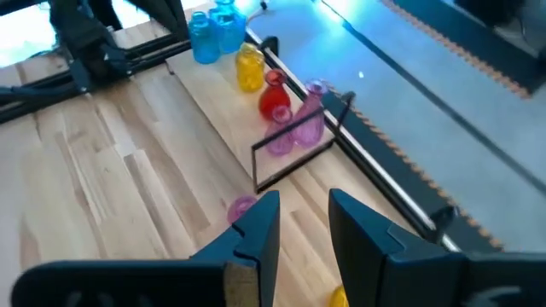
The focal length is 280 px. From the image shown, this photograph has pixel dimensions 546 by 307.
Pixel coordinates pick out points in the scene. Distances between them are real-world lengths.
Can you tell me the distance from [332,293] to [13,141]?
0.717 metres

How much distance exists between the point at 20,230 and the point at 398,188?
28.19 inches

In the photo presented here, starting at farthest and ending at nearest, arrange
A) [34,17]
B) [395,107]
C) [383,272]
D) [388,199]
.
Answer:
[395,107] → [34,17] → [388,199] → [383,272]

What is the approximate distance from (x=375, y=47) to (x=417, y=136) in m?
0.828

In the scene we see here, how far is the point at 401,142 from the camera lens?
1.683 metres

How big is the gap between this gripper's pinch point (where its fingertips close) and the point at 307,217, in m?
0.444

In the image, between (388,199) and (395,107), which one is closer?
(388,199)

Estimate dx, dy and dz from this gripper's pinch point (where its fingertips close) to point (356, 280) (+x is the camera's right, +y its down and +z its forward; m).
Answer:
(0.011, 0.017, -0.032)

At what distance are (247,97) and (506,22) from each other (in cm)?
279.3

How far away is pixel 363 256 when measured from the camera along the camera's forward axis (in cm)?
7.2

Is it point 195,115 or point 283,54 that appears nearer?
point 195,115

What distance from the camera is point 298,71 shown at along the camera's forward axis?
6.410 feet

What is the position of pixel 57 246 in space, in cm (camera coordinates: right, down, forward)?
(-39.2, 16.5, 48.5)

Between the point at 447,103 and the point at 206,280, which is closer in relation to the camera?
the point at 206,280

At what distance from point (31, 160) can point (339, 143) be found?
64.7cm

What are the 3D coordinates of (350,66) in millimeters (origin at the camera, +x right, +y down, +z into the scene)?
(511, -625, 1998)

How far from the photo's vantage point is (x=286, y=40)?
2112 mm

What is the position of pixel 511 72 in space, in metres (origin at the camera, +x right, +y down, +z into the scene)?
(1.723, -0.605, 2.041)

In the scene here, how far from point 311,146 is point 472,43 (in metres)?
2.359

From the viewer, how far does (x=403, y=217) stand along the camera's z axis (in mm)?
545

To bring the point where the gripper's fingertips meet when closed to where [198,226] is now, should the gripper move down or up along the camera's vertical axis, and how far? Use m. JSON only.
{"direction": "down", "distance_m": 0.118}

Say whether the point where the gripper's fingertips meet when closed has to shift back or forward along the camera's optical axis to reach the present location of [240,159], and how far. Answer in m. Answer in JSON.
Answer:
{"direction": "forward", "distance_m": 0.435}

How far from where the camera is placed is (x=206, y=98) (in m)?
0.616

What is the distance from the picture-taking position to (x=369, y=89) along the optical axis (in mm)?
1894

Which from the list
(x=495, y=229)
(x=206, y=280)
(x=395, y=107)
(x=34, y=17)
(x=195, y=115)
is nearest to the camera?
(x=206, y=280)

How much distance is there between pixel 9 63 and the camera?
2.278 feet

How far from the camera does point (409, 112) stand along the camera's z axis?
5.947ft
